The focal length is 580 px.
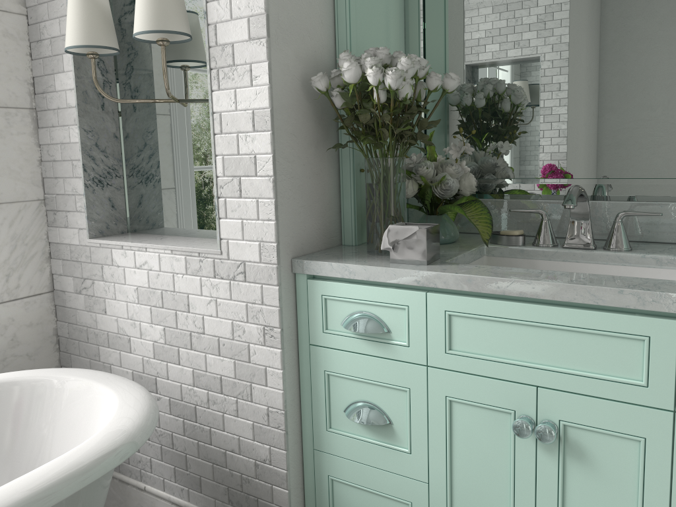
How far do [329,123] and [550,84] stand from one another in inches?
31.1

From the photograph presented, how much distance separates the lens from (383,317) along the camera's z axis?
1.69 metres

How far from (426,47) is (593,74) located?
2.06 ft

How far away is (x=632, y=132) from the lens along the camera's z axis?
1.92m

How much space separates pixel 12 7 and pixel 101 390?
4.98ft

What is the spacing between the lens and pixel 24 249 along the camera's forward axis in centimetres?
235

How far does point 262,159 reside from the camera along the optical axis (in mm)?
1757

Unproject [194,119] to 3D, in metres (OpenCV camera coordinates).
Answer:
(-0.53, -0.40, 2.14)

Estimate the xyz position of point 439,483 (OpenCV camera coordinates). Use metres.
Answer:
(0.29, 0.72, 1.66)

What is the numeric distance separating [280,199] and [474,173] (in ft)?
2.75

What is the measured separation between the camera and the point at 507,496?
1556mm

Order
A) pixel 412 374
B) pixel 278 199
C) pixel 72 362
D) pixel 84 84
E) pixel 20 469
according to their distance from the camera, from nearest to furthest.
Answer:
1. pixel 412 374
2. pixel 278 199
3. pixel 20 469
4. pixel 84 84
5. pixel 72 362

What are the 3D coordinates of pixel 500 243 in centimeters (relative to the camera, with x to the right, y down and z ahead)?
(55, 5, 197)

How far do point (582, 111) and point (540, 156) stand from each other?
8.0 inches

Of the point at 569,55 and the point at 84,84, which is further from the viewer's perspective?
the point at 84,84

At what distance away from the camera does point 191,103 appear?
214cm

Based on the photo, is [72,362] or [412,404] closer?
[412,404]

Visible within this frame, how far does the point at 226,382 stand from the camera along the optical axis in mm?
1963

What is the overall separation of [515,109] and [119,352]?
69.0 inches

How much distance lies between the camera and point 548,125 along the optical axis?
2.06 m

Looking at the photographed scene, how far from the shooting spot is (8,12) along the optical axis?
88.7 inches

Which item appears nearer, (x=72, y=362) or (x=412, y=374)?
(x=412, y=374)

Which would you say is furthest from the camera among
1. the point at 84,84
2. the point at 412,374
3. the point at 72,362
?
the point at 72,362
